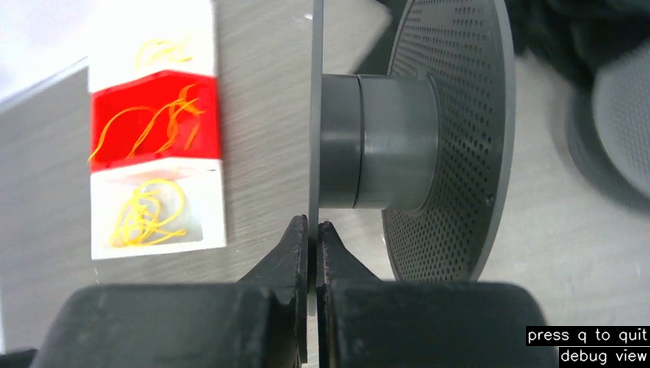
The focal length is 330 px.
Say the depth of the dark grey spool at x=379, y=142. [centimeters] 15.3 cm.
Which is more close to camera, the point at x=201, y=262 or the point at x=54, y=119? The point at x=201, y=262.
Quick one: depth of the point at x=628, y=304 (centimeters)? 33.0 cm.
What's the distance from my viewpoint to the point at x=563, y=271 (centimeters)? 34.9 cm.
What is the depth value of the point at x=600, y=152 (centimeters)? 34.1 cm.
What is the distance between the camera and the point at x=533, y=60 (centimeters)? 37.7 cm.
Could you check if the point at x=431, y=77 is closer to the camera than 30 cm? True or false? True.
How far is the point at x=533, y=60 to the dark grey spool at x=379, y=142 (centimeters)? 33.7 cm.
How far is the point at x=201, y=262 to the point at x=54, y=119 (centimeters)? 42.7 cm.
